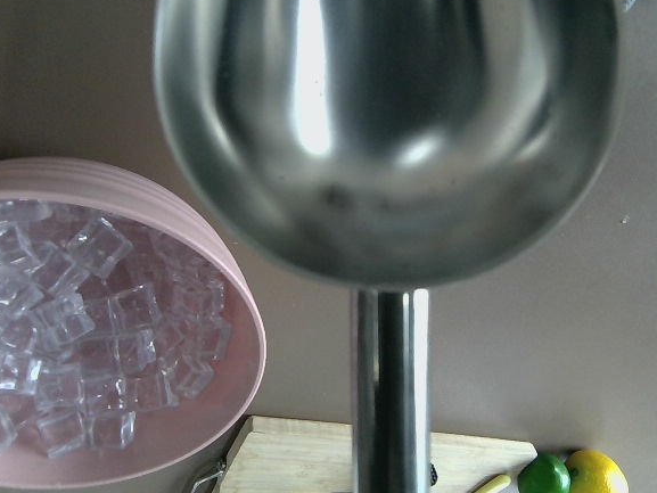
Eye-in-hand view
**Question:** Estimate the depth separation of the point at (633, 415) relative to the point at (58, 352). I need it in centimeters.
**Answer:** 29.1 cm

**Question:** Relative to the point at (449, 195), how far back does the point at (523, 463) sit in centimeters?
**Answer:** 39.8 cm

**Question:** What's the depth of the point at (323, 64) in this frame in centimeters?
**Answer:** 17.1 cm

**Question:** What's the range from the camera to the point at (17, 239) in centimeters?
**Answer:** 25.6 cm

